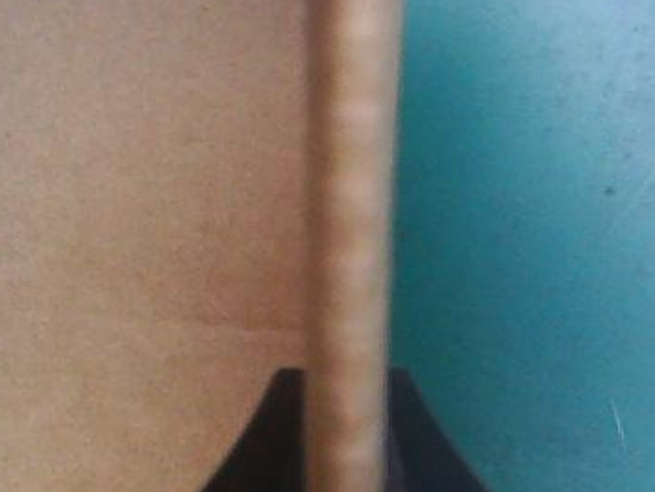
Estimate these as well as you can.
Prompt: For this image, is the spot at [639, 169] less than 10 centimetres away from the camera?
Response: no

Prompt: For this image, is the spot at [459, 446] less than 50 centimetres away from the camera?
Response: yes

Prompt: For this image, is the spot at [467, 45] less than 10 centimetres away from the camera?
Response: no

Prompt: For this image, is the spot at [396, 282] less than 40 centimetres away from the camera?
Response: yes

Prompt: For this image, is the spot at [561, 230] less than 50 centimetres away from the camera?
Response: yes

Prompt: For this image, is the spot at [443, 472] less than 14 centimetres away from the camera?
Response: yes

